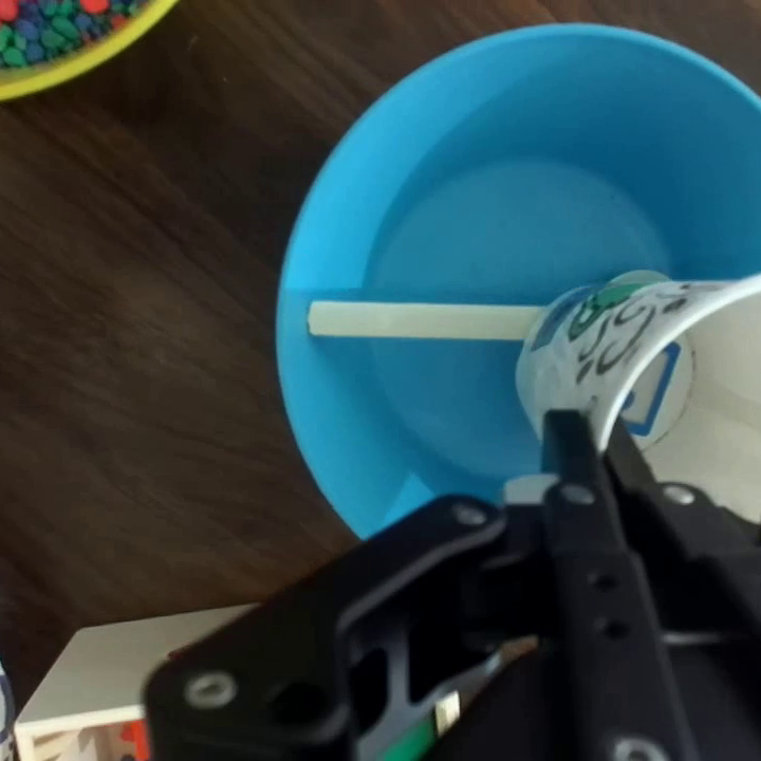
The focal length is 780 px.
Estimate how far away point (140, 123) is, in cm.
26.5
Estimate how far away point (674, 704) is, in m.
0.075
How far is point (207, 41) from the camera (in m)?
0.265
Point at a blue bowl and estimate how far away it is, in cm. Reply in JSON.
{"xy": [569, 160], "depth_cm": 28.1}
